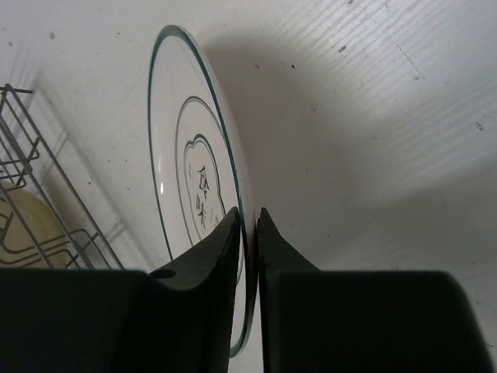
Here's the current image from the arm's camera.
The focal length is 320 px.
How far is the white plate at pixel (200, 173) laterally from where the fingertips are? Just about 3.8 cm left.
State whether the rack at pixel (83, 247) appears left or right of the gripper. My answer: left.
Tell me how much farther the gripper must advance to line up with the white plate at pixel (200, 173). About 6.3 cm along the axis.
